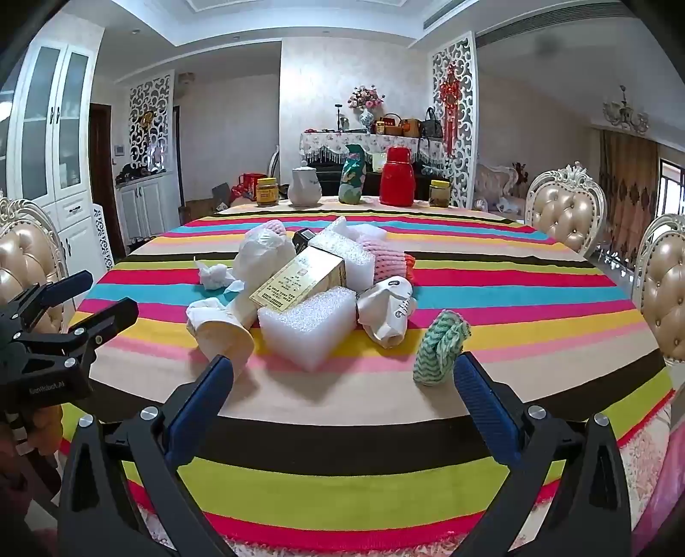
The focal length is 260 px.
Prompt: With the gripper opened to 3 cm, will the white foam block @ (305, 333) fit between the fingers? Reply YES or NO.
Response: NO

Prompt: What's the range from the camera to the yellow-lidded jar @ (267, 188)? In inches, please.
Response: Roughly 37 in

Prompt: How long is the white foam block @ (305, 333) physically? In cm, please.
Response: Roughly 9 cm

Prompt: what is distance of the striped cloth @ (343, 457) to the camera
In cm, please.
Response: Roughly 16 cm

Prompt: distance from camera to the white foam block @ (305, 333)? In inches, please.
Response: Roughly 9 in

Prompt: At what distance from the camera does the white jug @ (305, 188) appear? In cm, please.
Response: Roughly 89 cm

